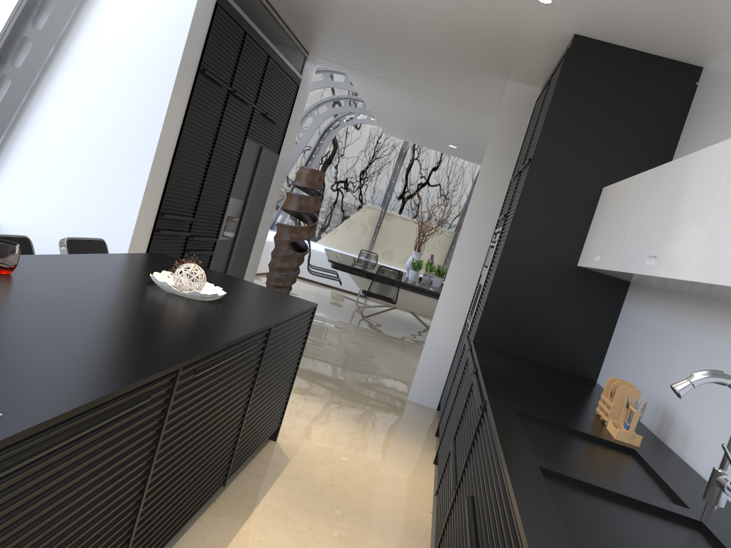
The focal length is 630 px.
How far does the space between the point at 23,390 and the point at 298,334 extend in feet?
7.14

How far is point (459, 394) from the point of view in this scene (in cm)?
393

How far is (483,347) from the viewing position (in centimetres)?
397

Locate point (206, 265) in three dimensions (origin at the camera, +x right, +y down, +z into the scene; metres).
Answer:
(-1.43, -0.08, 5.70)

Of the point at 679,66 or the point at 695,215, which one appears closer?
the point at 695,215

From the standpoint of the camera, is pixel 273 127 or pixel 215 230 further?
pixel 273 127

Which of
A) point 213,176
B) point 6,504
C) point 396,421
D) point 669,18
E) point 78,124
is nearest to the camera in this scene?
point 6,504

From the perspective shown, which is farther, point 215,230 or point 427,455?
point 215,230

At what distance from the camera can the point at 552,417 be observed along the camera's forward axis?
2.56 metres

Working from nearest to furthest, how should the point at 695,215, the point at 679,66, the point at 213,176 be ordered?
the point at 695,215 → the point at 679,66 → the point at 213,176

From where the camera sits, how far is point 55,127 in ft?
14.3

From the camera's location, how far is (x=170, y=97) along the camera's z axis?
4227 mm

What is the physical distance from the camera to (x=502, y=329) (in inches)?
161

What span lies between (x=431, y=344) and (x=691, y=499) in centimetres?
360

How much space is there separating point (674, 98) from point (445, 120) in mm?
4171

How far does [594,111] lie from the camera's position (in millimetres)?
3957

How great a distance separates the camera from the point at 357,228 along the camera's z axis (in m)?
12.4

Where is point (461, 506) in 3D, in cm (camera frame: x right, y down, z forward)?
(37, 89, 242)

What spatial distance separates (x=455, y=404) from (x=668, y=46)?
2.50 m

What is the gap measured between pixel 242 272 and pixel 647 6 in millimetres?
4568

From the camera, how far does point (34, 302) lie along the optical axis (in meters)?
1.94

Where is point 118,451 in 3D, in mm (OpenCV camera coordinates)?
(-611, 438, 1563)

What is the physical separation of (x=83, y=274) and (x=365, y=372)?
3.90m
